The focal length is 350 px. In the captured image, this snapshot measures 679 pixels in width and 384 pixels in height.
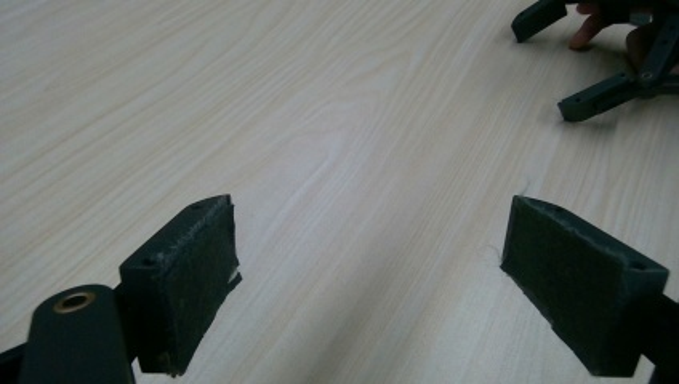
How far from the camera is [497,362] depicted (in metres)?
0.163

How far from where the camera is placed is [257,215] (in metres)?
0.196

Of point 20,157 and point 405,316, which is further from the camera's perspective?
point 20,157

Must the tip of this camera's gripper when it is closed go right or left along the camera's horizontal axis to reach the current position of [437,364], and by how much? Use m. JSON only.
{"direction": "right", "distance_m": 0.036}

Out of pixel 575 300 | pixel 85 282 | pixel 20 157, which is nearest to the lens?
pixel 575 300

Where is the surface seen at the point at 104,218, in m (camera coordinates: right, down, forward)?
(-0.128, 0.015, 0.189)

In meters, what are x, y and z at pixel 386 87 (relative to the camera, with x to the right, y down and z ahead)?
(0.037, -0.078, 0.260)

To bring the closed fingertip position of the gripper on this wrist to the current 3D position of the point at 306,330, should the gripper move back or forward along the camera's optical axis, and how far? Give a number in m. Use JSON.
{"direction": "forward", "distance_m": 0.053}

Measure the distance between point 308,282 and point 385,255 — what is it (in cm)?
4.4

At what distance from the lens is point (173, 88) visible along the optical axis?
0.806 ft

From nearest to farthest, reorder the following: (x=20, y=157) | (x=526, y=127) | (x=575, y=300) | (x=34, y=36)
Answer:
1. (x=575, y=300)
2. (x=20, y=157)
3. (x=526, y=127)
4. (x=34, y=36)

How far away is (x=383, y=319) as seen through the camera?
0.559ft

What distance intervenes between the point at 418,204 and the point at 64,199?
0.665 ft

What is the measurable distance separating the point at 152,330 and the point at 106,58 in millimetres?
271

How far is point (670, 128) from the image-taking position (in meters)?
0.256

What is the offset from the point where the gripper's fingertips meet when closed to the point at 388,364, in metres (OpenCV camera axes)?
(0.013, 0.073, 0.047)

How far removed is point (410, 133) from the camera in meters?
0.237

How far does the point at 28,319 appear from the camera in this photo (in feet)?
0.525

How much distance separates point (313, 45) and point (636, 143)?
25.1 centimetres

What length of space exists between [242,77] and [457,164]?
165mm

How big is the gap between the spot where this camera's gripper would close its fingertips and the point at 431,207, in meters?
0.104

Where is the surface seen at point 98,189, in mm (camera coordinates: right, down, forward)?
(-138, -1, 199)

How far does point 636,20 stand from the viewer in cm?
25.6

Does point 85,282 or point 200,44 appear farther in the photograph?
point 200,44

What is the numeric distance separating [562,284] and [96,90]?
289mm

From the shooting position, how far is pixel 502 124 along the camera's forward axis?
24.8cm

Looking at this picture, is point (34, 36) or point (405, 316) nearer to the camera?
point (405, 316)
